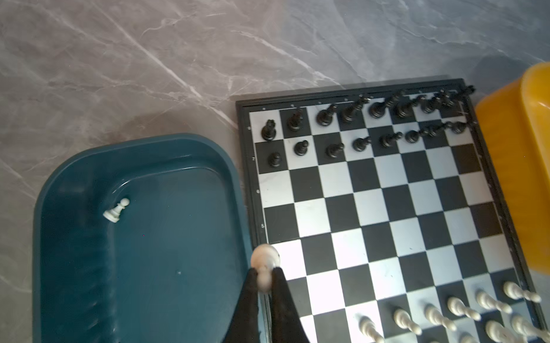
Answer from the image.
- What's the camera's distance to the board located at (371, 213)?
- I'd estimate 9.3 inches.
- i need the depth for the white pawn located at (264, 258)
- I'd say 4.0 inches.
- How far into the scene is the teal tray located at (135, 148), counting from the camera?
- 6.8 inches, roughly.
